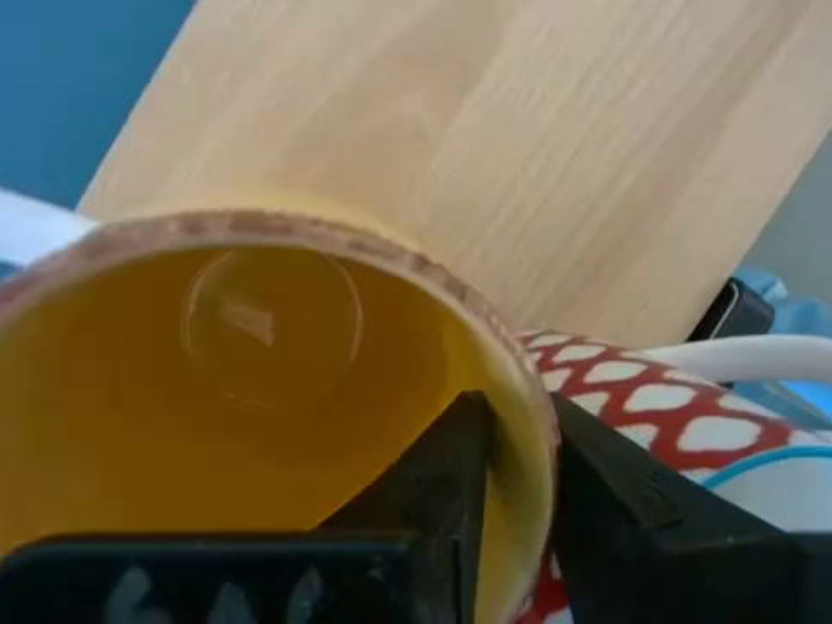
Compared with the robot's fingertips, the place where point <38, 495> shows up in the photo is lower.
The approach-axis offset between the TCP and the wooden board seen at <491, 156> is 8.2 centimetres.
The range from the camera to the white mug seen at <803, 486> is 9.7 centimetres.
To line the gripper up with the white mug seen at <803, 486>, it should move 5.0 centimetres to the right and 0.5 centimetres down.
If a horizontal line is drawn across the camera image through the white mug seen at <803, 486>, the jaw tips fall above it.
